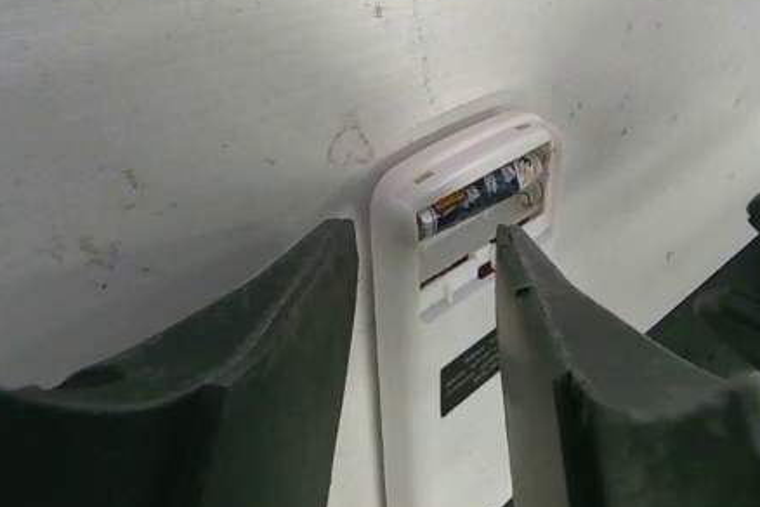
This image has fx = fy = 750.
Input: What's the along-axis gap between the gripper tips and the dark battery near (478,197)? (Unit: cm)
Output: About 2.0 centimeters
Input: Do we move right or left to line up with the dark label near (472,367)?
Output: Right
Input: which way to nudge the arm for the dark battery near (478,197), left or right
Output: Right
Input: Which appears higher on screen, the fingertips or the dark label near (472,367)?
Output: The fingertips
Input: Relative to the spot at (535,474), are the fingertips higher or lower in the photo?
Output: Higher
